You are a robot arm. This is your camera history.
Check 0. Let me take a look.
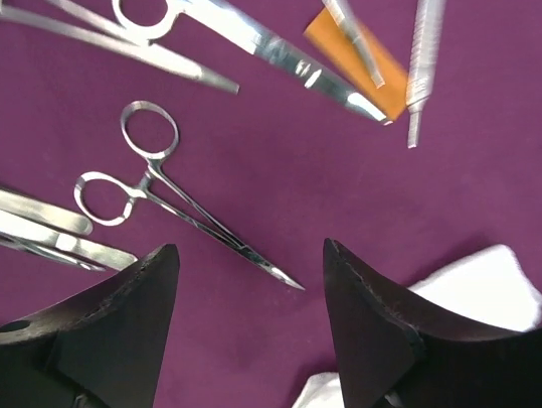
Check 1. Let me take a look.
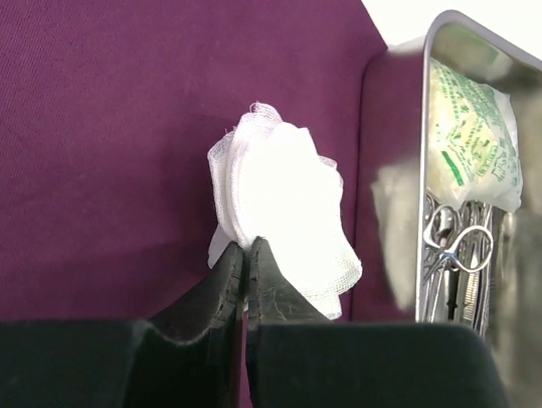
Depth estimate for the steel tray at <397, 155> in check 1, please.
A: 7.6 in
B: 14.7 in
A: 7.6 in
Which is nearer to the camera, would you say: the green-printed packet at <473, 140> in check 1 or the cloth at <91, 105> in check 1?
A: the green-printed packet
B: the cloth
B: the cloth
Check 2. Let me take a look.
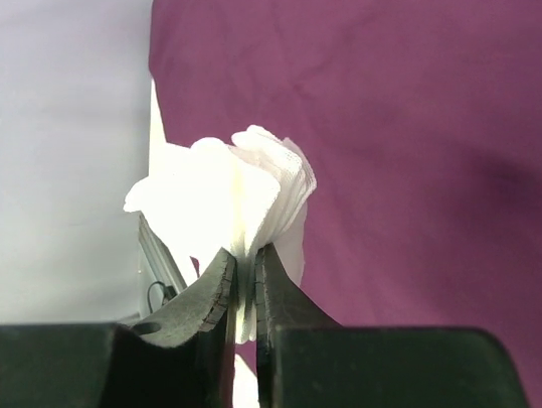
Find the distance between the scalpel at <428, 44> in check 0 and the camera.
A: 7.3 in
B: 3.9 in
A: 7.3 in
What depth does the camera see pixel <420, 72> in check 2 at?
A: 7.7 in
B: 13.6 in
A: 7.7 in
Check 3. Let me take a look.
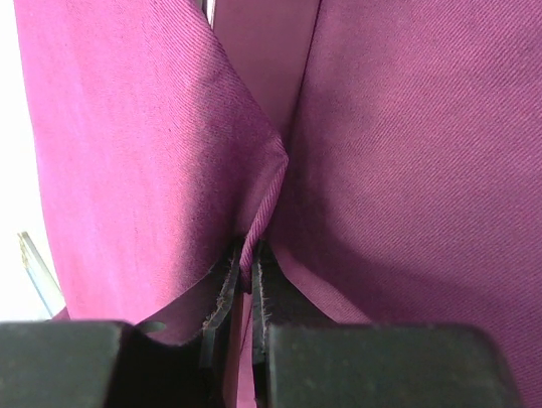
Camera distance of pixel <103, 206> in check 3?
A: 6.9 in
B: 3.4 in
A: 6.9 in
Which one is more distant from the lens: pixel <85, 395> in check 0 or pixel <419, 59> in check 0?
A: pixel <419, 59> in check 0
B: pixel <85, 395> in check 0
A: pixel <419, 59> in check 0
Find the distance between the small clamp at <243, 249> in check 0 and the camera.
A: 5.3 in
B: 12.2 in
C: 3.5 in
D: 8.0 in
D: 8.0 in
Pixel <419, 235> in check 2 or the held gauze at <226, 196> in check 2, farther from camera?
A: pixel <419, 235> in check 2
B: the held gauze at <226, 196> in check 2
A: pixel <419, 235> in check 2
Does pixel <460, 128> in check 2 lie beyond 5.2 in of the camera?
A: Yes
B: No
A: Yes
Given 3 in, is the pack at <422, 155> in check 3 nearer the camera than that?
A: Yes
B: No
B: No
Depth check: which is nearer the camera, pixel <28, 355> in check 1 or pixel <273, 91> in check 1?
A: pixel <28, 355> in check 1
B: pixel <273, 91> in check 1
A: pixel <28, 355> in check 1
